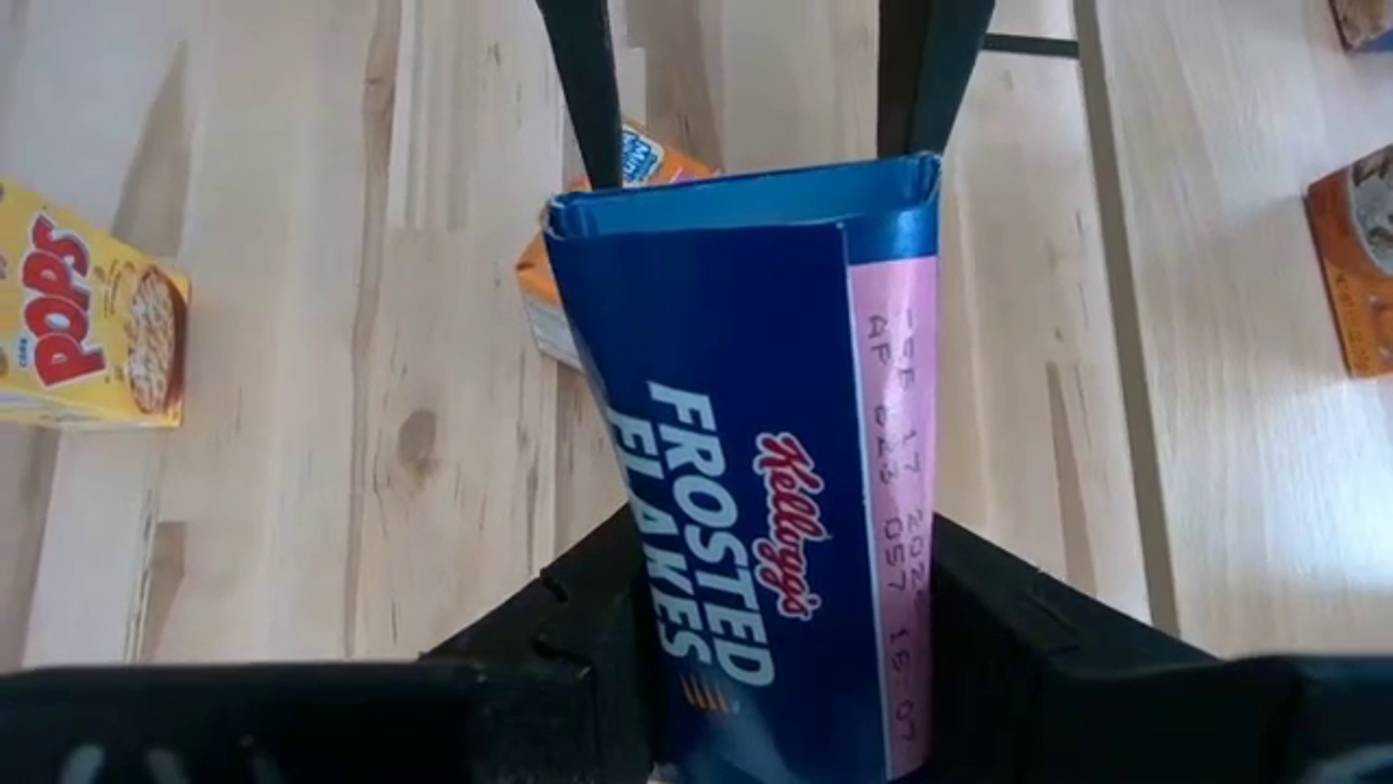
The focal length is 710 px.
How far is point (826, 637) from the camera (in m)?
0.073
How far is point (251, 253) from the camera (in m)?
0.343
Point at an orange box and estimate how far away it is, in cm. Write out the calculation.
Location: (1352, 194)
Opposite edges: (1349, 166), (1349, 371)
Apparent size = 371 − 166 = 205 px
True size ≈ 7.0 cm
Distance = focal length × true size / apparent size = 710 × 7.0 / 205 = 24.2 cm
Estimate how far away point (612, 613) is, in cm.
6.8
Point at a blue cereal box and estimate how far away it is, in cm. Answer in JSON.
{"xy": [747, 284], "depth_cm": 6.5}
